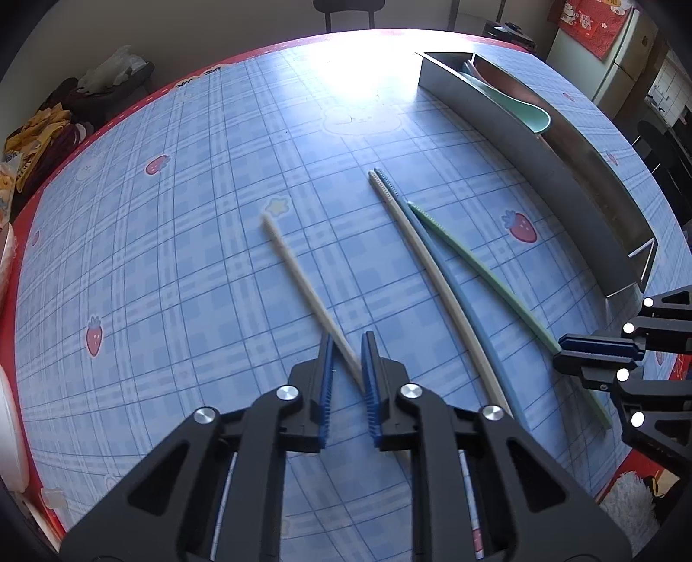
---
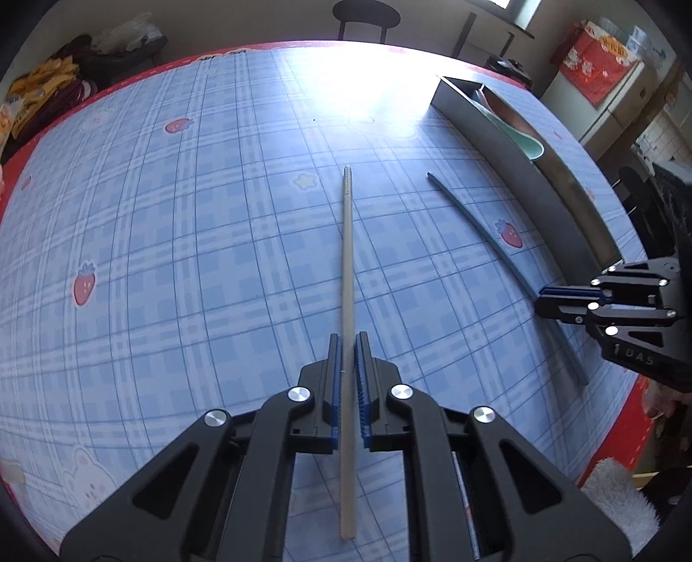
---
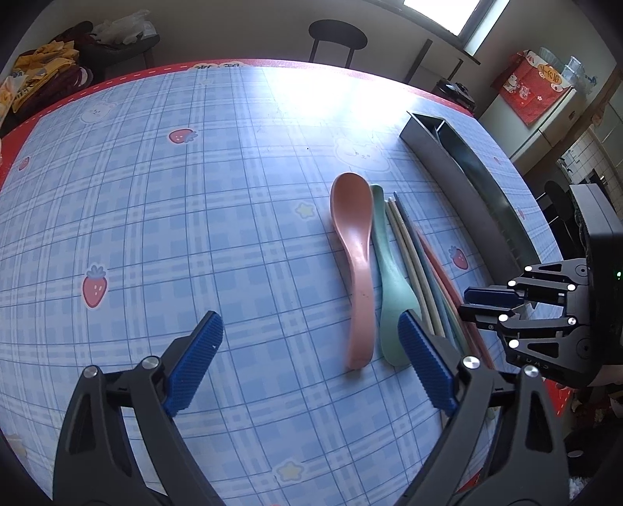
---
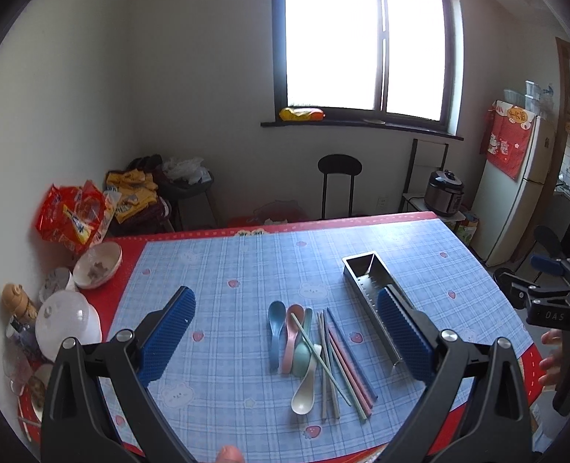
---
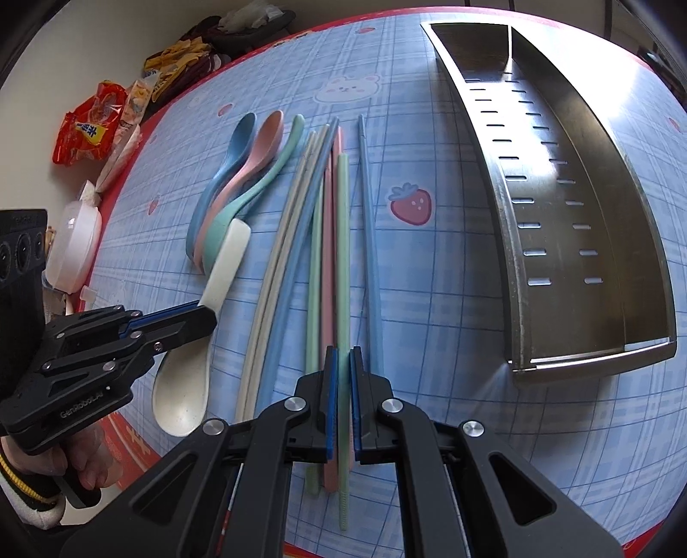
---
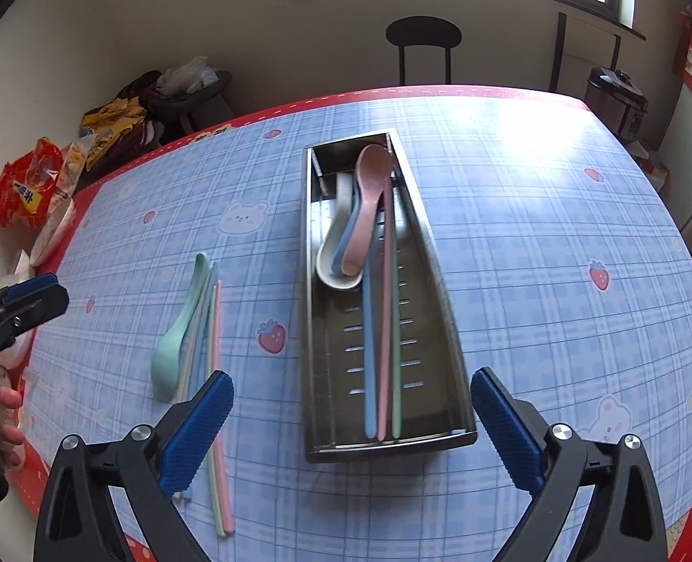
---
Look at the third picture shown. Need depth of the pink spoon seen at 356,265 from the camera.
Looks like 159 millimeters.

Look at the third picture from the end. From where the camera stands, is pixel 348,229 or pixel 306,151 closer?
pixel 348,229

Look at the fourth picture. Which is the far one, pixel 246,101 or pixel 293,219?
It would be pixel 293,219.

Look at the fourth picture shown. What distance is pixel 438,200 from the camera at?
The depth is 1256 millimeters.

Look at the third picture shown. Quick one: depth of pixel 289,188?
Depth: 196 millimeters.

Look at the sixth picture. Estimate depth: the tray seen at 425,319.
Roughly 214 millimeters from the viewpoint.

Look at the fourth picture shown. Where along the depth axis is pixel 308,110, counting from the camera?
1199 millimeters or so.

